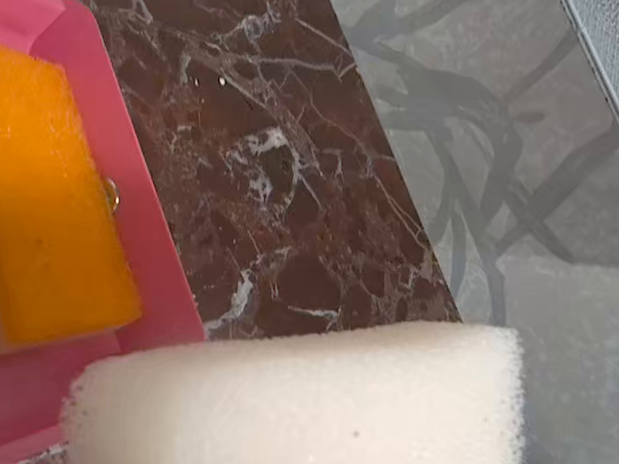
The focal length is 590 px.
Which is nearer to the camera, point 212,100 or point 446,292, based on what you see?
point 212,100

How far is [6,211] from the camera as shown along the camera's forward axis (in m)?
0.198

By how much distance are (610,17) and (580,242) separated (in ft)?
0.634

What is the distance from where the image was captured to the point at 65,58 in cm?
26.2

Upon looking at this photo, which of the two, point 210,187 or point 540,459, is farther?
point 540,459

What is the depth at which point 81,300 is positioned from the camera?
0.699ft

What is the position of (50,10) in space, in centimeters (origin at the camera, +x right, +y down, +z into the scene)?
(-11.7, -9.3, 25.8)

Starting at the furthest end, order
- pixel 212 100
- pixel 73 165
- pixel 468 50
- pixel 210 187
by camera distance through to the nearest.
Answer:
pixel 468 50 > pixel 212 100 > pixel 210 187 > pixel 73 165

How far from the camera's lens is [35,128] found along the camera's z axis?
228 millimetres

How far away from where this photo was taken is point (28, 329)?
188mm

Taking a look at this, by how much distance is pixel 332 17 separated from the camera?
0.679 m

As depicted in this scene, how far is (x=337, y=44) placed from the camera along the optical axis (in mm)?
670

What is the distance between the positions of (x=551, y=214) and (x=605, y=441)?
0.223 meters

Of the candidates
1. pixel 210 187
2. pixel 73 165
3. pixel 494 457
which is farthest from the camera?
pixel 210 187

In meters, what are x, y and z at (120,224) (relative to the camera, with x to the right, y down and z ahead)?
(-0.084, -0.003, 0.252)

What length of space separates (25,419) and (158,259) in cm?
8.3

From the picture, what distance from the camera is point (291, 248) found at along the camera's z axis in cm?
49.3

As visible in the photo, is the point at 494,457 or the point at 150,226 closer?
the point at 494,457

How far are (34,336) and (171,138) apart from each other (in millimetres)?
271

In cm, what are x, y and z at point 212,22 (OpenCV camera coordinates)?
(-8.8, -16.9, 52.7)

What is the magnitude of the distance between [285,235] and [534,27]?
0.341 m

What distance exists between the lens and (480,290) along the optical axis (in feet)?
2.332

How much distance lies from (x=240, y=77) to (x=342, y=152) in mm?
127
